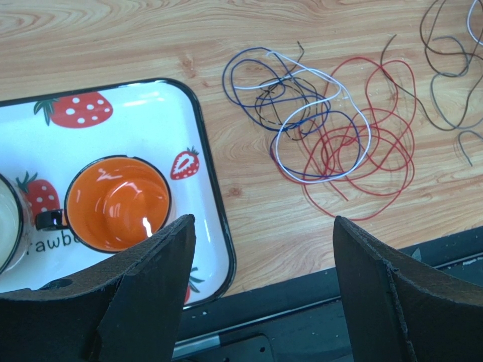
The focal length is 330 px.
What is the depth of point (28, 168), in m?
0.357
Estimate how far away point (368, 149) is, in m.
0.435
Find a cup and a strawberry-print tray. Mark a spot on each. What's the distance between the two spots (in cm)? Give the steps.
Cup: at (114, 212), depth ~ 34.8 cm
Strawberry-print tray: at (38, 137), depth ~ 36.3 cm
Difference in the image plane ~ 12.5 cm
Depth difference = 36.3 - 34.8 = 1.5 cm
Distance = sqrt(difference in the image plane**2 + depth difference**2) = sqrt(12.5**2 + 1.5**2) = 12.6 cm
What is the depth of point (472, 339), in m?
0.051
